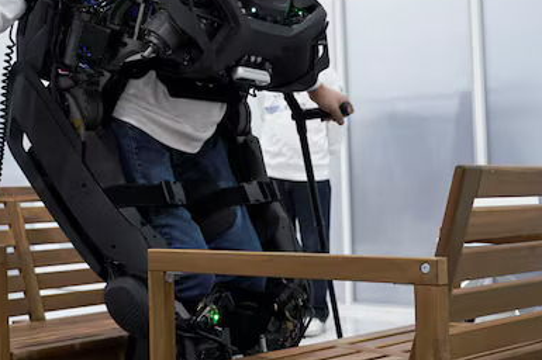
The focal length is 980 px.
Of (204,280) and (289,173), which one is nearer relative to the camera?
(204,280)

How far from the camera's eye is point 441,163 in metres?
5.56

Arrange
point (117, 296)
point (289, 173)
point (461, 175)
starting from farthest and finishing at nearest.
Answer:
point (289, 173) > point (117, 296) > point (461, 175)

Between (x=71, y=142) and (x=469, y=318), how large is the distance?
863 millimetres

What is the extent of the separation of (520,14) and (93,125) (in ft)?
12.6

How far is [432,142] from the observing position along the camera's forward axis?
557 centimetres

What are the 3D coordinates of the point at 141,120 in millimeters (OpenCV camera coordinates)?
(-256, -118, 1919)

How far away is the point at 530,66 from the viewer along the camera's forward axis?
207 inches

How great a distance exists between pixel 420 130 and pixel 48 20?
3.89m

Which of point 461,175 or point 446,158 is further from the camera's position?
point 446,158

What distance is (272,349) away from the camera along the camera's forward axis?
207 cm

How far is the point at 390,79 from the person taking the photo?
5.72m

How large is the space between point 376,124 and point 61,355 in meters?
3.91

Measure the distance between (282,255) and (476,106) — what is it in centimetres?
398

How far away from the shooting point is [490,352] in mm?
1550

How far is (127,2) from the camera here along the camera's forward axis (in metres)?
1.85

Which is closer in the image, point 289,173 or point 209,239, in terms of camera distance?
point 209,239

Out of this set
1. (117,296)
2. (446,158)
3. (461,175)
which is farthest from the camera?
(446,158)

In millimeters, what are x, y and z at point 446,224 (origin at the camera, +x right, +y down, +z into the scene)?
(227, 57, 1330)

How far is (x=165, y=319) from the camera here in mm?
1637

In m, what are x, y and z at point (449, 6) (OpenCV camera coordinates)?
(0.97, -0.96, 5.51)

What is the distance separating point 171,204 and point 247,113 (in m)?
0.36

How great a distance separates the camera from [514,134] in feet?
17.3
